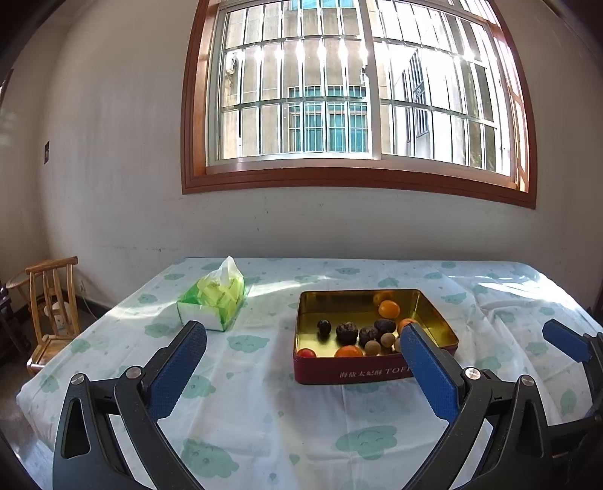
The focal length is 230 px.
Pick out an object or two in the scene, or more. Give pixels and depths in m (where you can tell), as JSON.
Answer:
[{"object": "small red fruit", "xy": [306, 353]}, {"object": "red toffee tin", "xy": [362, 371], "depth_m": 0.261}, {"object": "wooden chair", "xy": [49, 313]}, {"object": "green tissue pack", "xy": [213, 297], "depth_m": 0.386}]

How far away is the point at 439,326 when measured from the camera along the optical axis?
12.68 inches

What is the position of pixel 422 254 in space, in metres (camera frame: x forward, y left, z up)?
(0.776, -0.440, 0.004)

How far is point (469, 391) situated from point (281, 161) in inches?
34.13

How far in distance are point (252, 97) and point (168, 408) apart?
1.149 m

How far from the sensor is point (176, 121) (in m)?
0.748

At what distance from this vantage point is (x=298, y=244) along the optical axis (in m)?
0.839

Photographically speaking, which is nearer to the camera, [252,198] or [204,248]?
[252,198]

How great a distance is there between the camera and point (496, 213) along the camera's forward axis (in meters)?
0.673

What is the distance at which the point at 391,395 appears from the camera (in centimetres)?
24.3

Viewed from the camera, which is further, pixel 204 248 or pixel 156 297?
pixel 204 248

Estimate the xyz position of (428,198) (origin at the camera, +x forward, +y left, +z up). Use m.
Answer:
(0.713, -0.441, 0.201)

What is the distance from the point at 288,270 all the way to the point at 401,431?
1.627 feet

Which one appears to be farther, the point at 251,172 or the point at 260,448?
the point at 251,172

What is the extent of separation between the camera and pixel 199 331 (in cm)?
10.3

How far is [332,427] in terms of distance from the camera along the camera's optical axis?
207 millimetres

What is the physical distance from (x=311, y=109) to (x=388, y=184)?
0.496 meters

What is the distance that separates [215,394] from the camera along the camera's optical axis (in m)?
0.247
